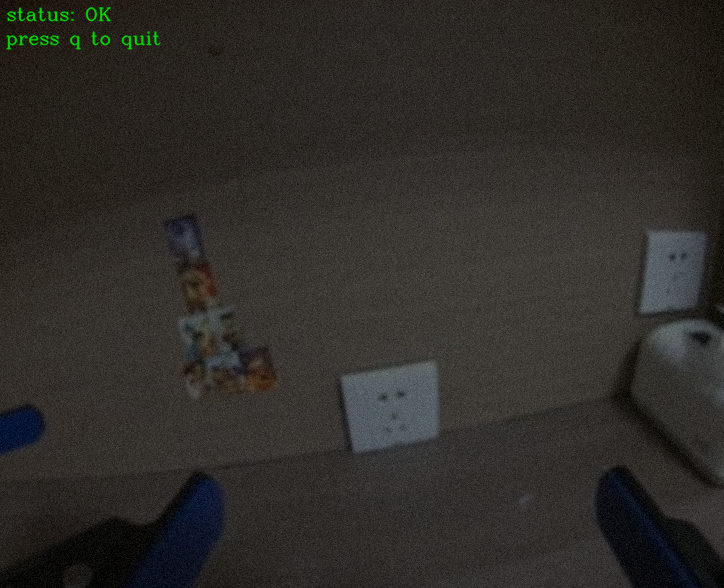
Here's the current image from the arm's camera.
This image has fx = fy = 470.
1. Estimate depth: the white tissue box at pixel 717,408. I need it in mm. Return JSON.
{"answer_mm": 292}
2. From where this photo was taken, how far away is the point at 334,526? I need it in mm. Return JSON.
{"answer_mm": 339}
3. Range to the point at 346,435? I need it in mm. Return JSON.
{"answer_mm": 423}
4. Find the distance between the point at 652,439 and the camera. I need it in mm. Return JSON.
{"answer_mm": 369}
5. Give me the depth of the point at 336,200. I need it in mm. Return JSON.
{"answer_mm": 346}
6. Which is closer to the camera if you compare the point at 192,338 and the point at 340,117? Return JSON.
{"answer": "point at 340,117"}
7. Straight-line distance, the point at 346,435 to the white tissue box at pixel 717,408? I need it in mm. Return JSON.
{"answer_mm": 339}
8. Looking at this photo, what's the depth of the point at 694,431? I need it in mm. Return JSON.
{"answer_mm": 320}
